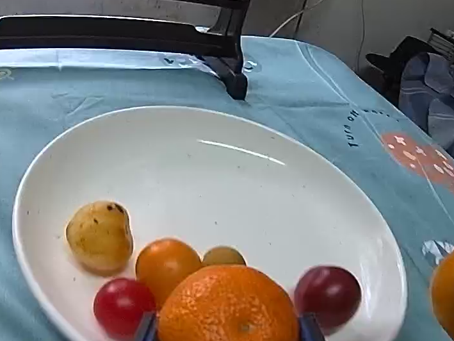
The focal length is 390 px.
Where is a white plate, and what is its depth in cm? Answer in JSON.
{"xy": [200, 177], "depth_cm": 31.2}
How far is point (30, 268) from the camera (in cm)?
17.3
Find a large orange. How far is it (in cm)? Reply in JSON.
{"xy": [228, 325], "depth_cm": 10.6}
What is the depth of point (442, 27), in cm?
128.3
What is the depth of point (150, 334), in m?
0.106
